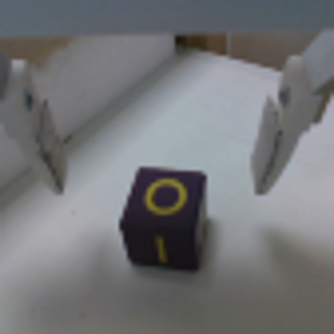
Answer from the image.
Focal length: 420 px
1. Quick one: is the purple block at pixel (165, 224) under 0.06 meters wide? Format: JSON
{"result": true}
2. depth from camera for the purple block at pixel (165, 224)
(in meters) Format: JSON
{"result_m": 0.171}
